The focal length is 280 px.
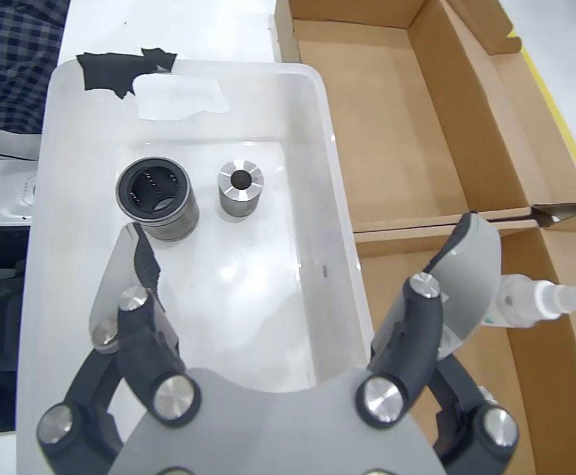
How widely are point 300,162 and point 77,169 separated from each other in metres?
0.181

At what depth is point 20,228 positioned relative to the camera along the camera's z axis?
443mm

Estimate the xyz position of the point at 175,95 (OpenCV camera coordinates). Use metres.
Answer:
(-0.094, -0.116, 0.216)

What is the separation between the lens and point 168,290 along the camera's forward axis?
251 millimetres

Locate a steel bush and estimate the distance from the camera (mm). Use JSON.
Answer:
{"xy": [240, 188], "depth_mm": 247}

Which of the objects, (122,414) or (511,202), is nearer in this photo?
(122,414)

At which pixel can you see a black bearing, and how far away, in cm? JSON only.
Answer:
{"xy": [157, 198], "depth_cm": 23.6}

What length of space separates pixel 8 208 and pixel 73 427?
0.566 m

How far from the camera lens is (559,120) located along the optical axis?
1.401 meters

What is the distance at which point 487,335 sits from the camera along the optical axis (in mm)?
298

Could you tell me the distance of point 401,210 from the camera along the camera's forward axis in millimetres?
310

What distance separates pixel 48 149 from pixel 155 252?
4.58 inches

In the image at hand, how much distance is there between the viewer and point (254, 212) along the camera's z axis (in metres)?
0.280

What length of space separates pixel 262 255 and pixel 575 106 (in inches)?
90.06

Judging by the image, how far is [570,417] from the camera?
245 millimetres

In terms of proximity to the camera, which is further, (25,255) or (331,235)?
(25,255)

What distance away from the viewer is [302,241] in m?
0.277

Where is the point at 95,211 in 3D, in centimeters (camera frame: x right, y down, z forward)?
(-16.9, -2.2, 23.7)
